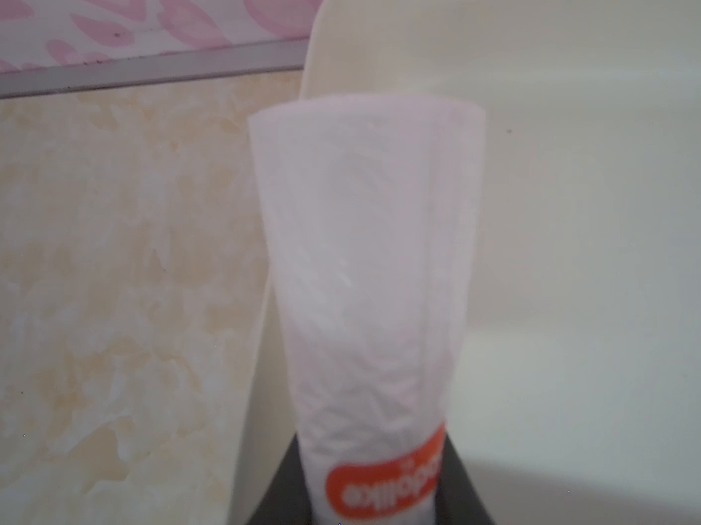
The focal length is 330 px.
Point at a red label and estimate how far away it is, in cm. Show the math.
Pixel: (369, 491)
Edge pixels: (331, 504), (440, 460)
Size in the image = √((440 - 331)² + (504 - 460)²) = 118 px
Physical size ≈ 2.1 cm
Depth = focal length · physical size / size in the image = 330 · 2.1 / 118 = 5.9 cm
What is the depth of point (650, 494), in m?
0.127
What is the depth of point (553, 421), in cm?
13.8
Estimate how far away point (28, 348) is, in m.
0.209
